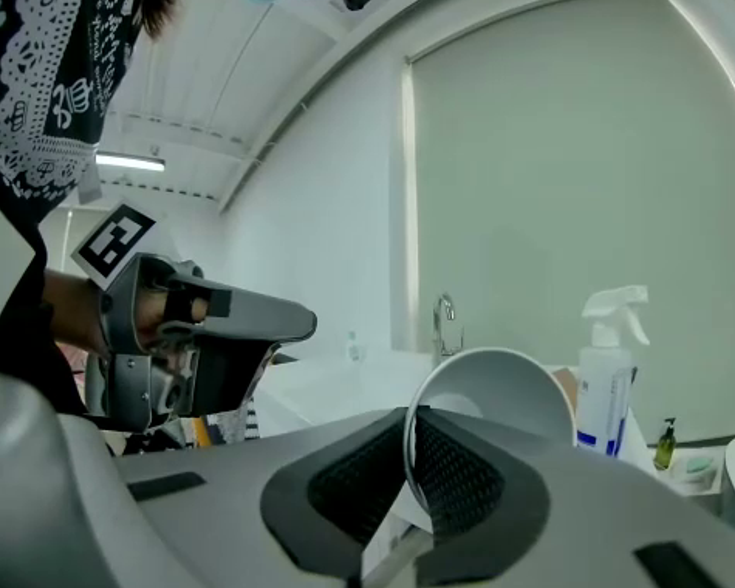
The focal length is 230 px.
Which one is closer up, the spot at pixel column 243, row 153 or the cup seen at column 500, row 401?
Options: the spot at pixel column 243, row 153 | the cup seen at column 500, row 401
the cup seen at column 500, row 401
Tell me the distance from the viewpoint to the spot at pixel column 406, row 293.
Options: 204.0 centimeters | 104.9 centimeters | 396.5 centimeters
104.9 centimeters
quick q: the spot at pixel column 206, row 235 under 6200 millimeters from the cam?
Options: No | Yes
Yes
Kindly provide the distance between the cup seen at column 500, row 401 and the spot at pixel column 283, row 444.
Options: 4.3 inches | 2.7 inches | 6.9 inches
4.3 inches
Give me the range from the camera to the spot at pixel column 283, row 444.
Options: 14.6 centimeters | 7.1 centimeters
7.1 centimeters
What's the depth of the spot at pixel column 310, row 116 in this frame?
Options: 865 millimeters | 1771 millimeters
1771 millimeters
